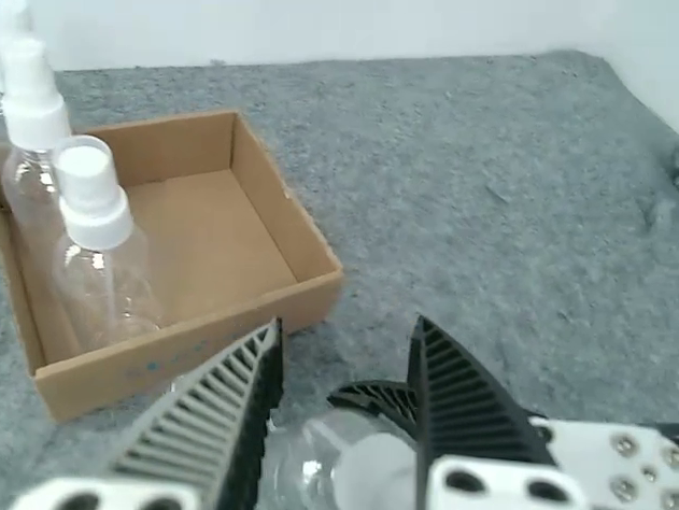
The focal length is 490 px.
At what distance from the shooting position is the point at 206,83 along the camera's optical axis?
51.2 centimetres

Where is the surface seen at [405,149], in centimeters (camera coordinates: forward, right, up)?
(52.0, 6.9, 11.2)

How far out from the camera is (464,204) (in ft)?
1.641

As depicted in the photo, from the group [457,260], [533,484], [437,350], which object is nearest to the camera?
[533,484]

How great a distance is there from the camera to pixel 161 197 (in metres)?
0.430

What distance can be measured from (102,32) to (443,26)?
419 millimetres

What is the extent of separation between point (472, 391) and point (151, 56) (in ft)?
1.823

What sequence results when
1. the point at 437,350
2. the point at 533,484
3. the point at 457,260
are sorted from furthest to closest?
the point at 457,260
the point at 437,350
the point at 533,484

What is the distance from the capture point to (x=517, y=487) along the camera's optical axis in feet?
0.235

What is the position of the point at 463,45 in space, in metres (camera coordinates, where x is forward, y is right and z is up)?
(0.685, 0.171, 0.290)

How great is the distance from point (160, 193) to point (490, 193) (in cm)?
32.6

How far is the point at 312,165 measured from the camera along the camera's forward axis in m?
0.486

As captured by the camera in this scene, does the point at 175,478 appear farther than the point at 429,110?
No

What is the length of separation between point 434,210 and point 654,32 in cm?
51.6

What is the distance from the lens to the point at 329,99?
1.744 ft

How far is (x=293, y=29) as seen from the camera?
0.586 metres

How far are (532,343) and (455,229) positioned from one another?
12.6 cm

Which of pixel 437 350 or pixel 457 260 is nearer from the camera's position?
pixel 437 350

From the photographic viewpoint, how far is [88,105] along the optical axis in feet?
1.527

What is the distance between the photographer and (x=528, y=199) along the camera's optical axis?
1.722ft

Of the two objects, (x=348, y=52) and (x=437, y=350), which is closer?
(x=437, y=350)

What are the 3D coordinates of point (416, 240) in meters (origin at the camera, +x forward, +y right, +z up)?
(0.466, 0.074, 0.014)

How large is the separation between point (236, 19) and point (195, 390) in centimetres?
55.1
